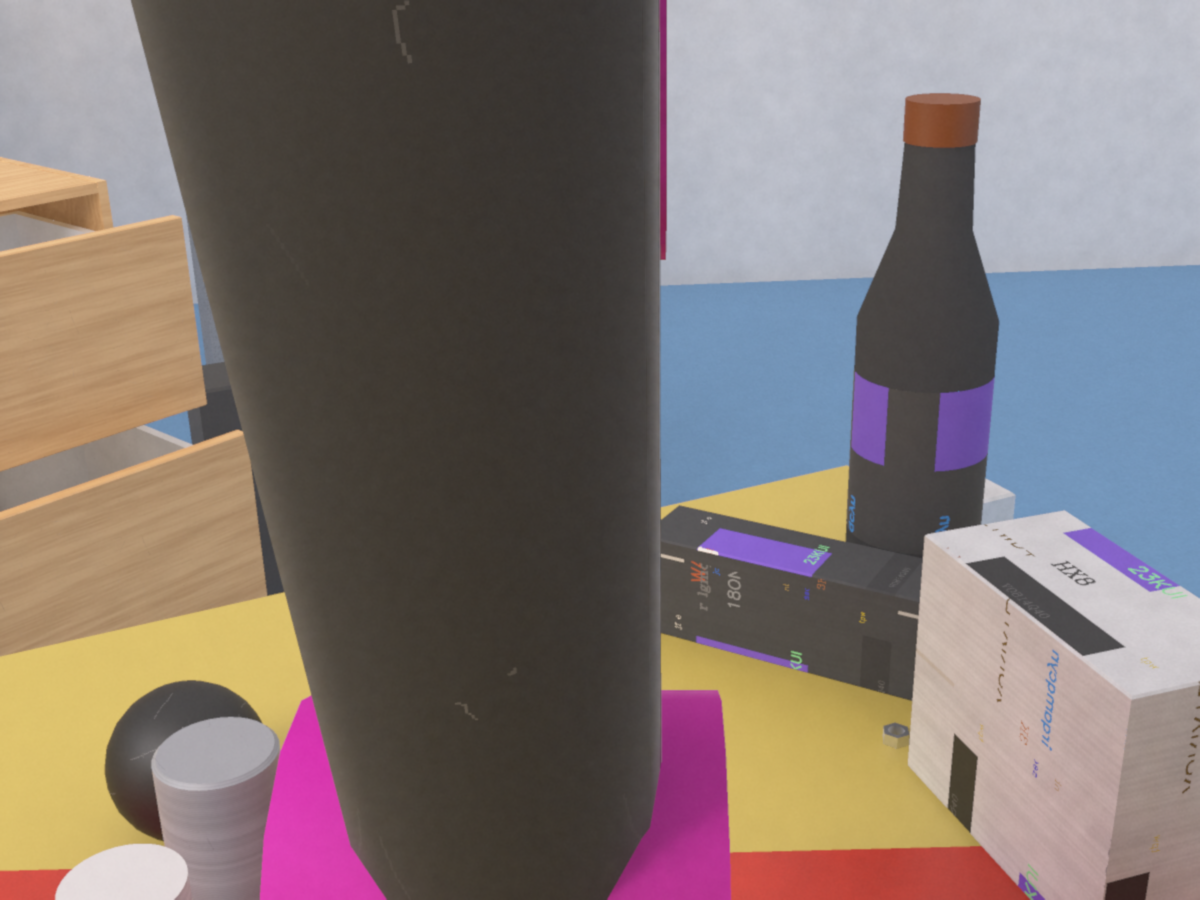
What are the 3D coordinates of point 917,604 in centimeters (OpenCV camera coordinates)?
(12.7, 6.2, 56.5)

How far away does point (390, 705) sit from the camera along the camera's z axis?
6.97 inches

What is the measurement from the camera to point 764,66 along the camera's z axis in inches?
146.91

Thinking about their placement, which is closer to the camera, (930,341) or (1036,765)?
(1036,765)

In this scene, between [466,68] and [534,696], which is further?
[534,696]

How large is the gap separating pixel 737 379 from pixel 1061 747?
2.78m

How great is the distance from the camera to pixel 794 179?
385.1 centimetres

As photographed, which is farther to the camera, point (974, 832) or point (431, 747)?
point (974, 832)

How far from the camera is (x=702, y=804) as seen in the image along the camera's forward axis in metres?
0.22

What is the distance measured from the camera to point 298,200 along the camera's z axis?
128 millimetres

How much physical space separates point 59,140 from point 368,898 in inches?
150.67

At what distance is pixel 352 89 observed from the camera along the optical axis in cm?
12.0

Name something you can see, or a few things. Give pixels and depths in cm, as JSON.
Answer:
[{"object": "bottle", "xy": [925, 346], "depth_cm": 58.3}]

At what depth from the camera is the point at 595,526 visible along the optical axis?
0.535 ft

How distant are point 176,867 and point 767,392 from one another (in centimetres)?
283.3

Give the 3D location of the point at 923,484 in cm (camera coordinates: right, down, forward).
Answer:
(13.8, 1.5, 60.5)

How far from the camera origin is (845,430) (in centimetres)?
290.5

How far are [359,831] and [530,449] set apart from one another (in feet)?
0.28
